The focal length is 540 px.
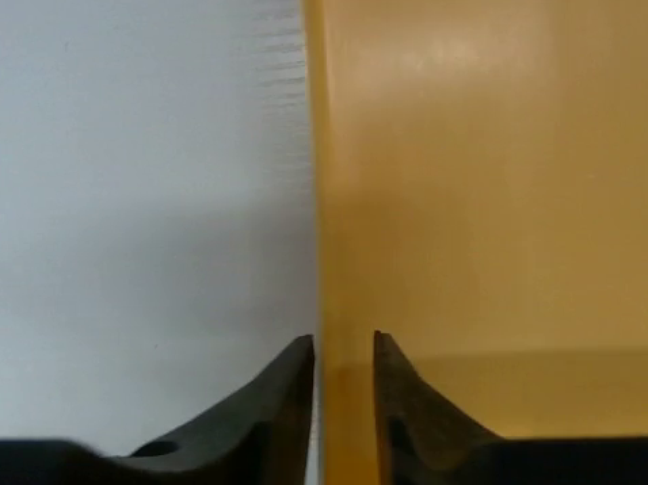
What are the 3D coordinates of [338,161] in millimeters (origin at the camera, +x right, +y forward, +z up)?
(5, 177, 26)

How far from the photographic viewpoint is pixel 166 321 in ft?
0.614

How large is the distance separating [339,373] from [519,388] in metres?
0.065

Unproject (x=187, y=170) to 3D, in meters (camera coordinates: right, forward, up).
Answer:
(-0.044, 0.179, 0.023)

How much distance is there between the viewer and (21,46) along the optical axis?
0.175m

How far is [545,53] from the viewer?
16.9cm

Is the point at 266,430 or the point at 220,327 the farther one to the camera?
the point at 220,327

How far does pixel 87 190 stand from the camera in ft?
0.593

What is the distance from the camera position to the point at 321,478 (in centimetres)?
19.3

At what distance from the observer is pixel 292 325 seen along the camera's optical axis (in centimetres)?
18.6

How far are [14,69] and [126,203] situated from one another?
0.171 feet

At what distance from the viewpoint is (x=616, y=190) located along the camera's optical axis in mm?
175

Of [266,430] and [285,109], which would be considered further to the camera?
[285,109]

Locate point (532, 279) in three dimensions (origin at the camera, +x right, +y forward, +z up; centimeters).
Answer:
(7.2, 18.0, -1.3)

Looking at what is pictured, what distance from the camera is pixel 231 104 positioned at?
17.6 centimetres

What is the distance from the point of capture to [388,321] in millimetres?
183

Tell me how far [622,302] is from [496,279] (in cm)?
4.7

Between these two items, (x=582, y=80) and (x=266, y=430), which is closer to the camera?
(x=266, y=430)

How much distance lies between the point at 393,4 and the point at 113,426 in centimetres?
17.2

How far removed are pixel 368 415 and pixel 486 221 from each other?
0.079 meters

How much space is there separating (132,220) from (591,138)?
15.4 cm
